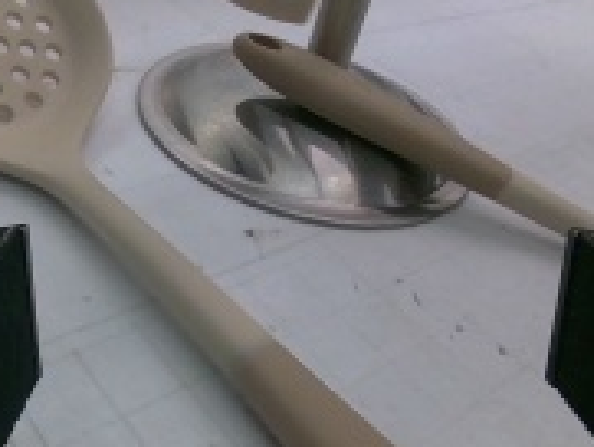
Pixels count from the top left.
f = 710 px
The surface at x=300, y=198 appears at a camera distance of 0.266 metres.
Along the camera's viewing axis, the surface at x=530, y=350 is 0.237 metres out.
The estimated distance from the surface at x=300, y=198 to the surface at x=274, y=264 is 0.038 metres.
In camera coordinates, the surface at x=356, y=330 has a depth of 0.223 metres.
